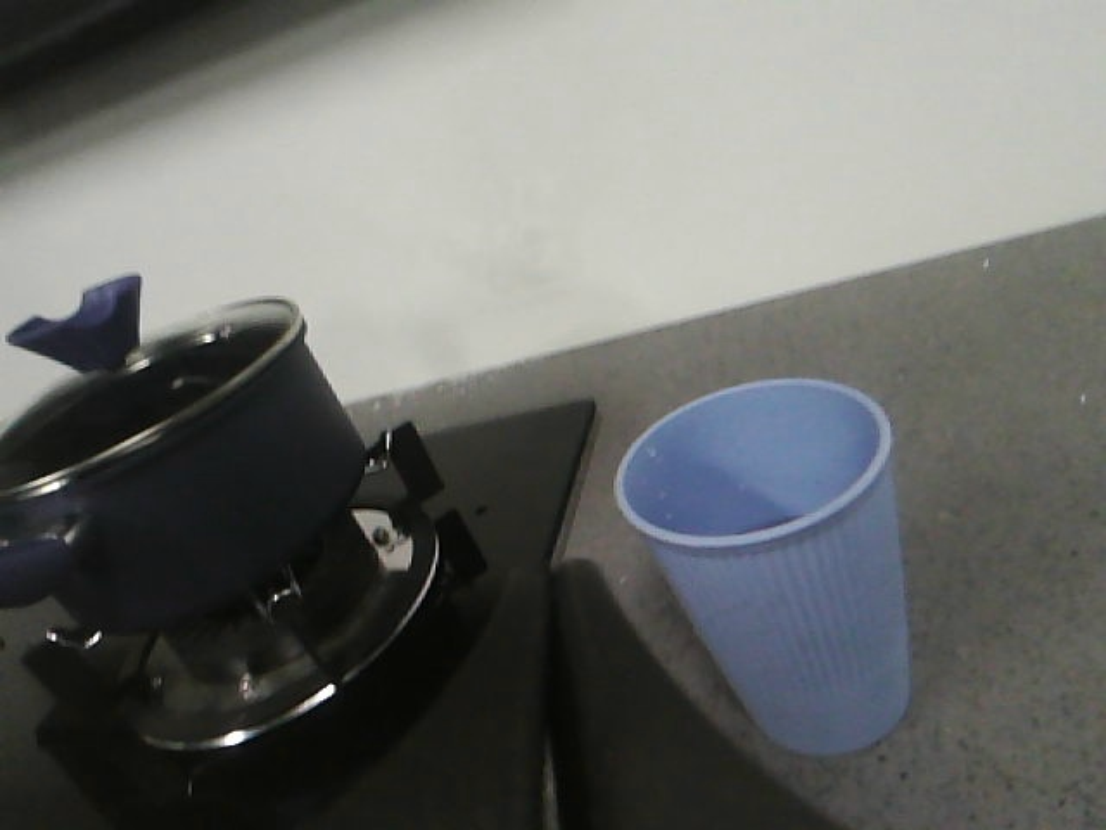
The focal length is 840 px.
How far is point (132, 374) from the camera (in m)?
0.413
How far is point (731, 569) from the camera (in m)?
0.230
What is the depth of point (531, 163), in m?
0.581
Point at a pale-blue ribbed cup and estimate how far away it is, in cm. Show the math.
Pixel: (757, 491)
Opposite edges: (747, 385), (776, 740)
Size in pixels = √((776 - 747)² + (740 - 385)²) = 356 px
Actual size ≈ 11.8 cm
Distance = focal length × actual size / size in pixels = 840 × 11.8 / 356 = 27.8 cm
